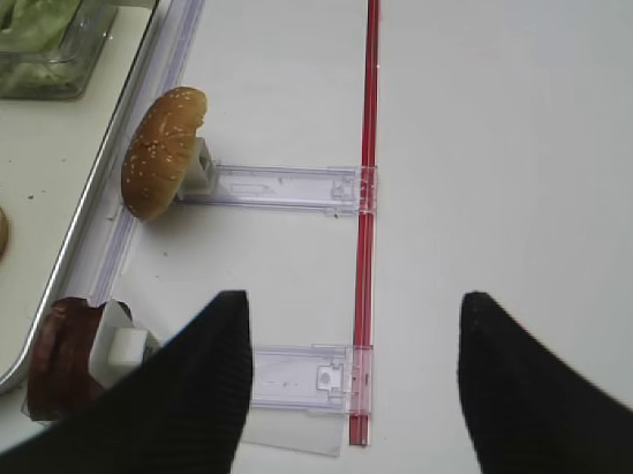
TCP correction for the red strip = Right by 5 millimeters and down by 141 millimeters.
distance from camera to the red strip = 344 millimeters.
